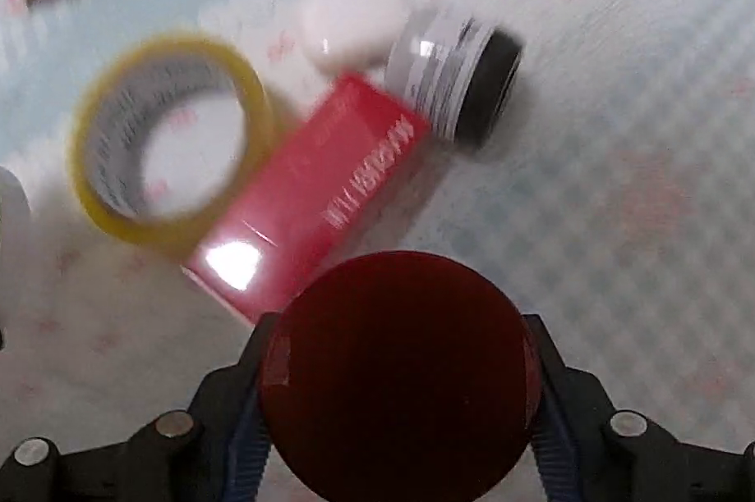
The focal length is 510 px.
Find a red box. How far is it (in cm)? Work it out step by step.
Pixel: (329, 173)
Edges: (222, 300), (393, 98)
Size in the image = √((393 - 222)² + (300 - 98)²) = 265 px
Physical size ≈ 11.3 cm
Distance = focal length · physical size / size in the image = 510 · 11.3 / 265 = 21.7 cm
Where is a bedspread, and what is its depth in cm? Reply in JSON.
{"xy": [722, 180], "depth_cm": 25.1}
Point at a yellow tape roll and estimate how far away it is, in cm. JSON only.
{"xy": [160, 73], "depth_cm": 22.6}
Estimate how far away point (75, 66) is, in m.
0.265
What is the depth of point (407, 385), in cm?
10.1
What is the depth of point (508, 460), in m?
0.094
